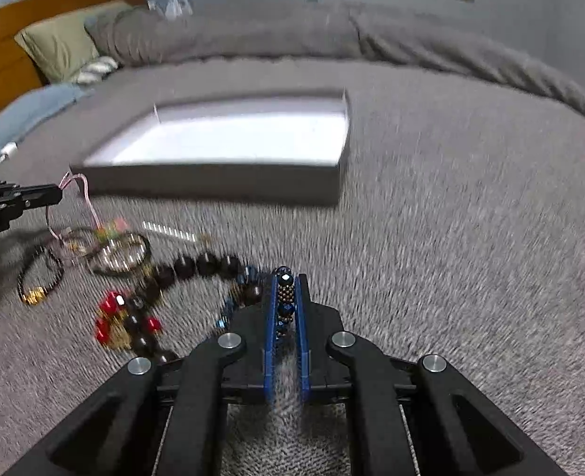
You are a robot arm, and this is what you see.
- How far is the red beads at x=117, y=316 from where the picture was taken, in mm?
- ~144mm
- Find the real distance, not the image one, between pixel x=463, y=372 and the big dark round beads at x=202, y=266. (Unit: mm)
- ~157mm
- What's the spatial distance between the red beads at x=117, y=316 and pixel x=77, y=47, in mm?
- ~1292mm
